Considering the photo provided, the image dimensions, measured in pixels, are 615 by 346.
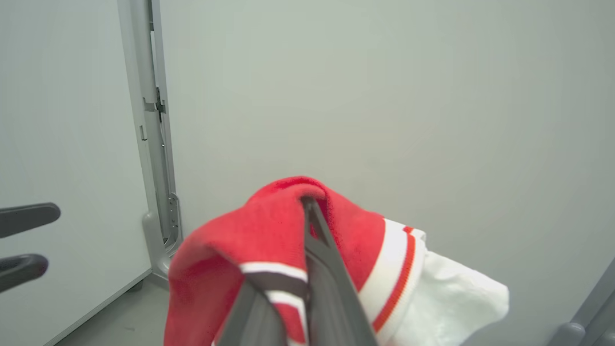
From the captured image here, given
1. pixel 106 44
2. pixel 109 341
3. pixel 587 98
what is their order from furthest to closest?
pixel 109 341, pixel 106 44, pixel 587 98

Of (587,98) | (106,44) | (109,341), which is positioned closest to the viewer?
(587,98)

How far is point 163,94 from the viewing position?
0.69m

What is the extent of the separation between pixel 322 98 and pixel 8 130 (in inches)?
20.69

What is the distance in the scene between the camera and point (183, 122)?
2.313ft

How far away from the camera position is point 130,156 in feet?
1.96

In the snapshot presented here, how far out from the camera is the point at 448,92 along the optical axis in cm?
48.7

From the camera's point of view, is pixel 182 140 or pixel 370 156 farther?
pixel 182 140

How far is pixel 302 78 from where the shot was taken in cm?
56.0

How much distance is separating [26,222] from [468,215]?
2.008 feet

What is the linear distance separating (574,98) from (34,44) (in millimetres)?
828

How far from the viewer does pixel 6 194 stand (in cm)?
39.6

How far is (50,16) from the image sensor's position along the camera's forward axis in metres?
0.40

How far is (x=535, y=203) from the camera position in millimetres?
497

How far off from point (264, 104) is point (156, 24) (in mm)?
302

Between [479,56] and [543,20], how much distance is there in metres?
0.09

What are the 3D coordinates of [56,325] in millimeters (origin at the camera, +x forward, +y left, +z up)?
(510, 512, -312)

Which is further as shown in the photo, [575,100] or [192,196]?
[192,196]

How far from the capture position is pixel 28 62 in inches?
15.33

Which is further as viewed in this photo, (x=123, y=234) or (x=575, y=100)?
(x=123, y=234)

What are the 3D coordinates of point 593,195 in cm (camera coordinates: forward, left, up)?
(46.4, -46.3, -3.7)

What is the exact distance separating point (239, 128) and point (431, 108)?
1.320ft

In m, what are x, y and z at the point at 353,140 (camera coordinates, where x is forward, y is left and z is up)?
(0.570, -0.091, 0.064)
